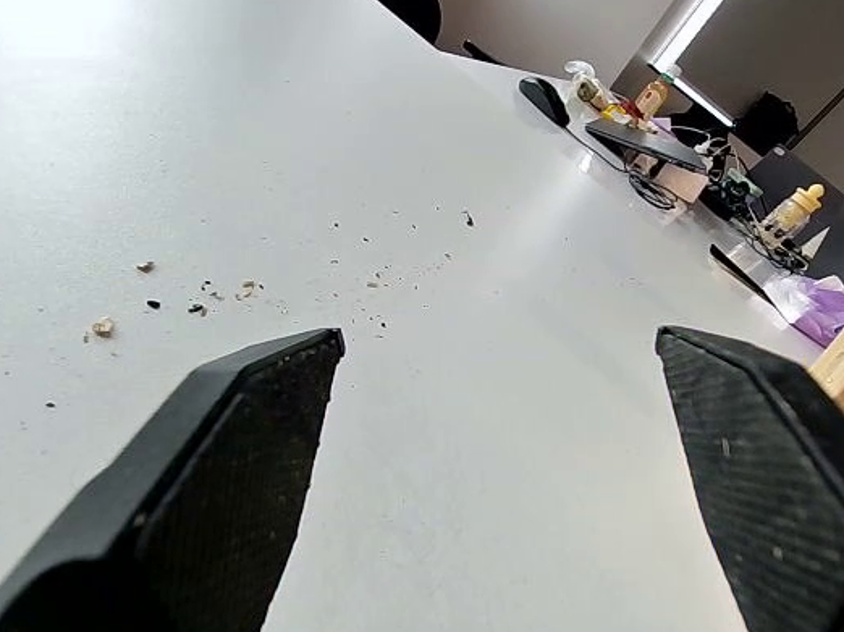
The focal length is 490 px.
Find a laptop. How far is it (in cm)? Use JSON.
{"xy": [611, 134], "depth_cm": 91.2}
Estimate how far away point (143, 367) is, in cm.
12.2
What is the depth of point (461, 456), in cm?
16.0
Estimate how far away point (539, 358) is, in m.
0.23
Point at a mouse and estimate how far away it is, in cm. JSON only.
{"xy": [537, 89], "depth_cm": 76.3}
